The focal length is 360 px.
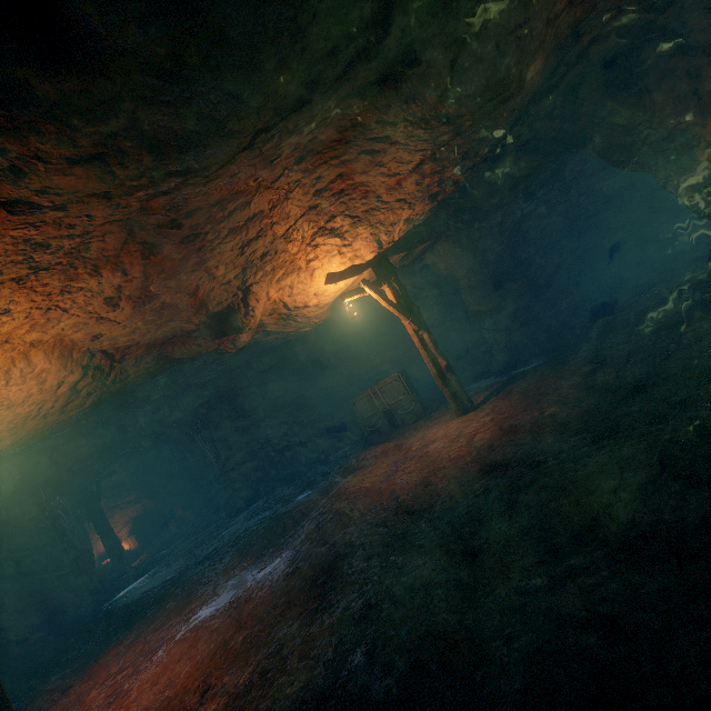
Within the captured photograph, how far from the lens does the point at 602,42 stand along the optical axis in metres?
6.39

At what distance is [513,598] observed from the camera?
9.05 feet

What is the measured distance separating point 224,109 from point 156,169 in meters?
0.95

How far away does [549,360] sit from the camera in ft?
32.7

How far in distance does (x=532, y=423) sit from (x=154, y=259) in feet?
22.6

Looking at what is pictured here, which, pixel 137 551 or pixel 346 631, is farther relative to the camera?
pixel 137 551

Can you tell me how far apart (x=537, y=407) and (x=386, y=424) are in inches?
249

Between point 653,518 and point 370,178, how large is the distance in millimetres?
6088

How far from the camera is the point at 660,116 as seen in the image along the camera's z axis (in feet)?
24.0

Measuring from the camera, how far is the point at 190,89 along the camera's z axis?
9.70ft

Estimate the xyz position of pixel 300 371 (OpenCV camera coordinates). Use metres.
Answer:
(-2.53, 0.74, 16.36)

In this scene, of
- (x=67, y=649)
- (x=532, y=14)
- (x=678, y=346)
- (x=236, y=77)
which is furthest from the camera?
(x=67, y=649)

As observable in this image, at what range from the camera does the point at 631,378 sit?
18.2 ft

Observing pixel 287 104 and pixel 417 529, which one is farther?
pixel 417 529

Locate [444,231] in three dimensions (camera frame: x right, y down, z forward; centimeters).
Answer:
(280, -388, 1112)

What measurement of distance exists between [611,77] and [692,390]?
22.4 ft

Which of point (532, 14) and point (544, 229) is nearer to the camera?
point (532, 14)

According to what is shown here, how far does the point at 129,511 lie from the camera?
778 inches

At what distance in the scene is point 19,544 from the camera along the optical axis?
1062 cm

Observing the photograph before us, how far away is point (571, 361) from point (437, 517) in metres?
6.08

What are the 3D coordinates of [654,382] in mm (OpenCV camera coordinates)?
(4224, 384, 5016)

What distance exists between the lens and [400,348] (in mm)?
15609

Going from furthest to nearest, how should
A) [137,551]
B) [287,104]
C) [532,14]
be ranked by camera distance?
[137,551], [532,14], [287,104]
